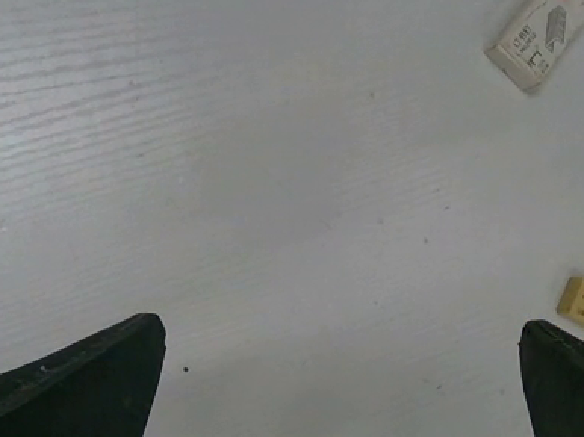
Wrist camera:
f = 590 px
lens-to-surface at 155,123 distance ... 27 cm
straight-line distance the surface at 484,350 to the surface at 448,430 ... 4 cm
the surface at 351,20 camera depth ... 28 cm
